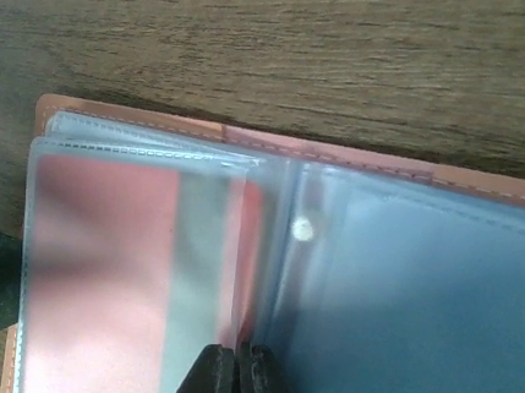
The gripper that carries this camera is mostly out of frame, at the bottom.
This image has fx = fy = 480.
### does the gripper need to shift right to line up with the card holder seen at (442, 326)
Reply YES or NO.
YES

